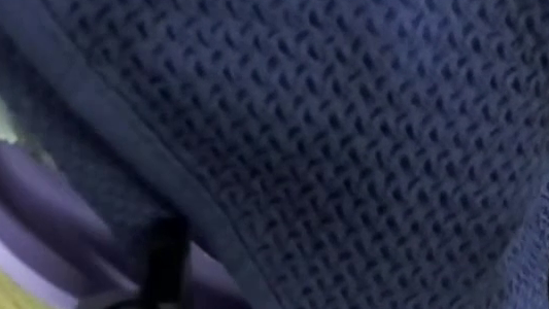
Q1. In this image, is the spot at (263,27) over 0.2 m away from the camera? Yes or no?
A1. no

